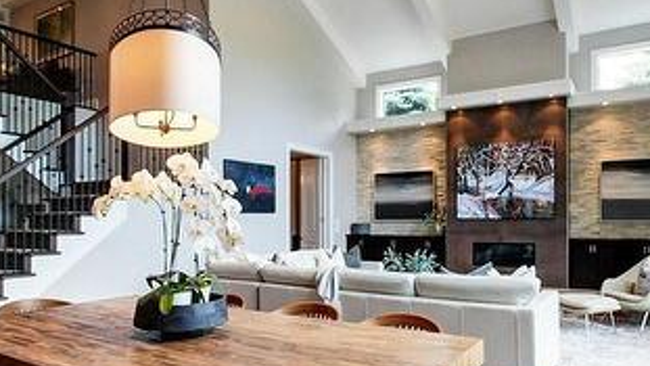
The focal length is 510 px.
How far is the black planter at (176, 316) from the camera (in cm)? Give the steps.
Edge pixels: (133, 316), (228, 316)
True span ~ 36.2 cm
Apparent span = 228 - 133 = 95 px
Distance from the camera = focal length * true span / apparent span = 510 * 36.2 / 95 = 194.3 cm
